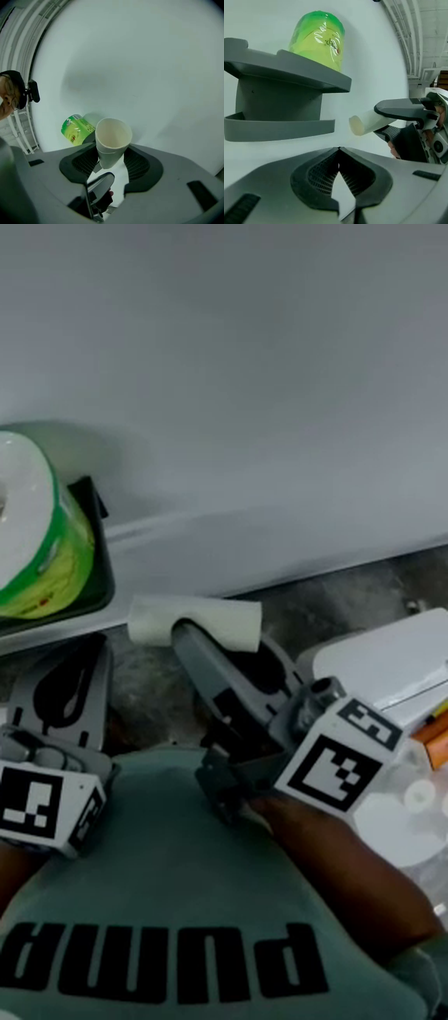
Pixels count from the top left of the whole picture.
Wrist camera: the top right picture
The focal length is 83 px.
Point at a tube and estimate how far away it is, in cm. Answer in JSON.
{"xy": [363, 124], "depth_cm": 12.0}
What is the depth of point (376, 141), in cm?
49.0
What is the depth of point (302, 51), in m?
0.085
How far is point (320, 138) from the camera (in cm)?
20.3
